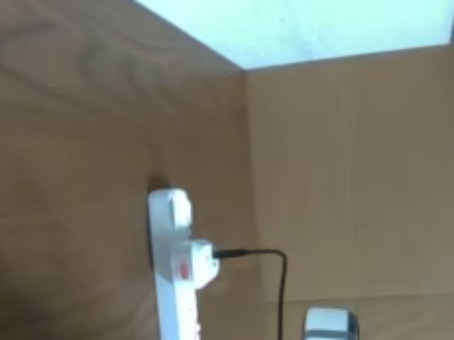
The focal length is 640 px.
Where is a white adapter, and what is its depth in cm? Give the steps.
Location: (185, 264)
Opposite edges: (156, 286), (211, 280)
Size in the image = sqrt((211 - 156)**2 + (286 - 280)**2) = 55 px
True size ~ 5.9 cm
Depth = focal length * true size / size in the image = 640 * 5.9 / 55 = 68.7 cm
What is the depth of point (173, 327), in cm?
68.9
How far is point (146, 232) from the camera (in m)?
0.686
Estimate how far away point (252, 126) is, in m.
1.120
